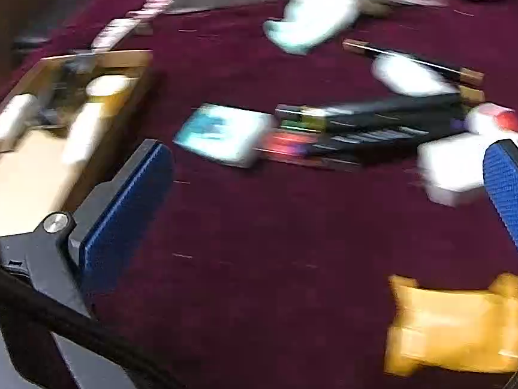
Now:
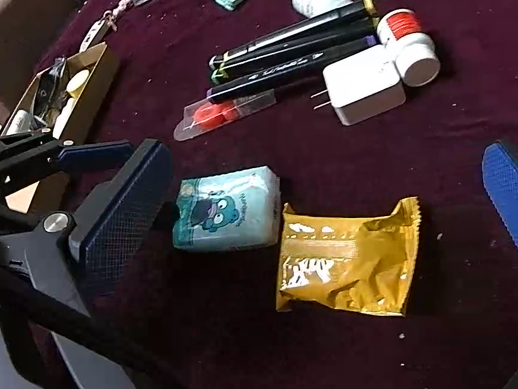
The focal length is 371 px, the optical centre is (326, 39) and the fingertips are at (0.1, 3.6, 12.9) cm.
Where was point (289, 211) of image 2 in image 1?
[407, 283]
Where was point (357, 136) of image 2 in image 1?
[451, 217]
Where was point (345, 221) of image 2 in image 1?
[456, 295]
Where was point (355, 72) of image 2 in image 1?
[459, 160]
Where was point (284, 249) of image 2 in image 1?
[403, 318]
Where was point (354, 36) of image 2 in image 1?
[446, 119]
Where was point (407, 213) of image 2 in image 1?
[510, 289]
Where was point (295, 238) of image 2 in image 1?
[414, 309]
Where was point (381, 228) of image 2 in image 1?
[489, 303]
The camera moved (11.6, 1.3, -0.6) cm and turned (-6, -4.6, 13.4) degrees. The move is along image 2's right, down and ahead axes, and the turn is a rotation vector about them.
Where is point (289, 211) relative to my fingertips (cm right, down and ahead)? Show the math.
Same point in image 1: (407, 283)
Lens distortion: too large to triangulate
Depth by eye ≈ 19.8 cm
Right of the camera ≈ -2.1 cm
Down from the camera ≈ 10.0 cm
From the fingertips = (right, down, depth) - fingertips = (-2.1, 10.0, 19.8) - (0.1, 3.6, 12.9) = (-2.2, 6.4, 6.9) cm
Between the fingers? no
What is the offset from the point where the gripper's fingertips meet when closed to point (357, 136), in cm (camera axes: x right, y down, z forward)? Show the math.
Same point in image 1: (451, 217)
Lens distortion: too large to triangulate
Depth by eye ≈ 24.7 cm
Right of the camera = (x - centre x) * depth / focal length = (357 - 326) * 24.7 / 371 = 2.1 cm
Down from the camera = (y - centre y) * depth / focal length = (136 - 39) * 24.7 / 371 = 6.5 cm
From the fingertips = (right, down, depth) - fingertips = (2.1, 6.5, 24.7) - (0.1, 3.6, 12.9) = (2.0, 2.9, 11.8) cm
Between the fingers? no
